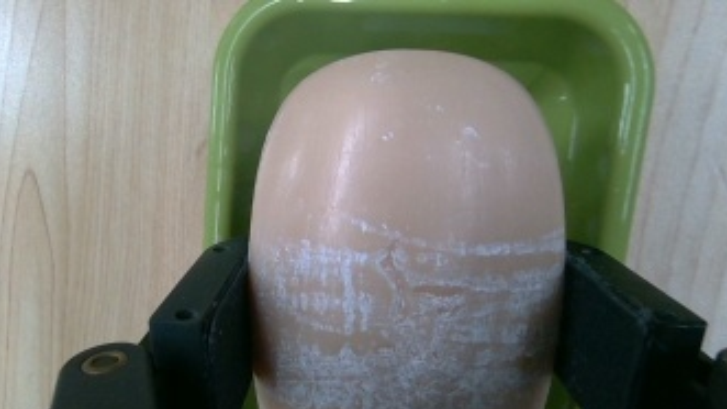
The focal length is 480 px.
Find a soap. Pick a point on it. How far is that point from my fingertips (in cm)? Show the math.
Where the fingertips would meet: pixel (394, 272), depth: about 11.2 cm
Soap: pixel (407, 286), depth: about 6.6 cm
Forward = object depth - fingertip depth = 6.6 - 11.2 = -4.6 cm
Right of the fingertips: about -0.2 cm
Down from the fingertips: about 0.1 cm
Straight-line distance = sqrt(forward^2 + right^2 + down^2) = sqrt((-4.6)^2 + (-0.2)^2 + 0.1^2) = 4.6 cm
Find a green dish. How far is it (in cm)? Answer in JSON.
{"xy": [238, 133], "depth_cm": 10.6}
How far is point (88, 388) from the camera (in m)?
0.06
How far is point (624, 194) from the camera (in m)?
0.10
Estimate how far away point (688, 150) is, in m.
0.12
